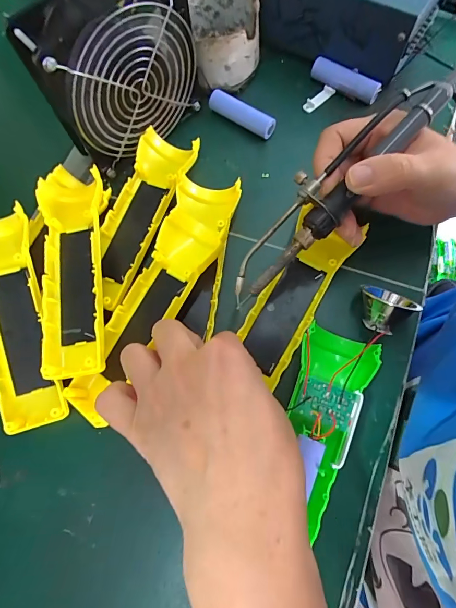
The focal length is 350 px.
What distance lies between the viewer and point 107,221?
0.29 m

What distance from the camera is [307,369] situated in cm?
23.8

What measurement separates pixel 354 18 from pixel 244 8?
105 millimetres

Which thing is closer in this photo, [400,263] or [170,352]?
[170,352]

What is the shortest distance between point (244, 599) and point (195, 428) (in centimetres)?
6.6

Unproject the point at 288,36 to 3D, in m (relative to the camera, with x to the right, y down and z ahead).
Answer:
(0.059, -0.258, 0.339)

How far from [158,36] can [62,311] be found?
0.21 m

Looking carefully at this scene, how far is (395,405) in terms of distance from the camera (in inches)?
9.86

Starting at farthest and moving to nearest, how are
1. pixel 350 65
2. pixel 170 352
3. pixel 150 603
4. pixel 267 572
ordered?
pixel 350 65
pixel 150 603
pixel 170 352
pixel 267 572

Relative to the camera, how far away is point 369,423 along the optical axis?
0.819 feet

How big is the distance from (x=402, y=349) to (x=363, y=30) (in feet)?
0.89

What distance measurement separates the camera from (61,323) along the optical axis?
0.26m

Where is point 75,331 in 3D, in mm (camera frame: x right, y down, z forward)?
(-112, 20, 258)

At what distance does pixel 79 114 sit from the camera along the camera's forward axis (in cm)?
25.6

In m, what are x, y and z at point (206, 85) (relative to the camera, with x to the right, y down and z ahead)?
(-0.020, -0.206, 0.330)

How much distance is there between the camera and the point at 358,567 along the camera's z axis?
22.3cm

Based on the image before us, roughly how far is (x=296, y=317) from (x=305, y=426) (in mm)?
152

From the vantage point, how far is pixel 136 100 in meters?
0.28

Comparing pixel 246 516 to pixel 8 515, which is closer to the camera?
pixel 246 516

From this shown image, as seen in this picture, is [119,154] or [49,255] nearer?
[49,255]

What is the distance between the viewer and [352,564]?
8.80 inches

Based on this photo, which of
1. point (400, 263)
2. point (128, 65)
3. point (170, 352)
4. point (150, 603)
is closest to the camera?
point (170, 352)

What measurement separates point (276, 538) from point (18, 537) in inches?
8.12
